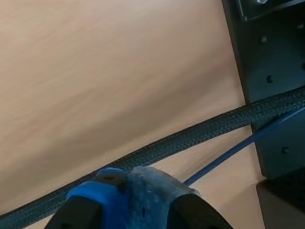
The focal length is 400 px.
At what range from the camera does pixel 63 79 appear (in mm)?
291

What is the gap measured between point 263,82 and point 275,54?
0.073 ft

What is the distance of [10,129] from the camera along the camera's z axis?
285mm

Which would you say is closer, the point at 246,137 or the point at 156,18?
the point at 156,18

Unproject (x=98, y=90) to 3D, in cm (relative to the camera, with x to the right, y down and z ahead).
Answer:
(-4.1, -1.8, 29.9)

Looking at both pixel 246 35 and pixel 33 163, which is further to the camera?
pixel 246 35

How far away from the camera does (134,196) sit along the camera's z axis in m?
0.119

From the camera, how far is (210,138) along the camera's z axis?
0.981 ft

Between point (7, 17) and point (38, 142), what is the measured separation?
9.2cm

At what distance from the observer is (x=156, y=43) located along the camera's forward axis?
30.6cm

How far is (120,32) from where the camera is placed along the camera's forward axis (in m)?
0.298

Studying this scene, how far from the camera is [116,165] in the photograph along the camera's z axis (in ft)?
0.936

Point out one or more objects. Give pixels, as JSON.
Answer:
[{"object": "braided black cable", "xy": [209, 133]}]

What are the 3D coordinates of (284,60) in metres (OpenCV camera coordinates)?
(0.099, -0.040, 0.328)

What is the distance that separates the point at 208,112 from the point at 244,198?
0.273 ft

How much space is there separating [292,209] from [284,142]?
0.063 m

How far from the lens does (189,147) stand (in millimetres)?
324
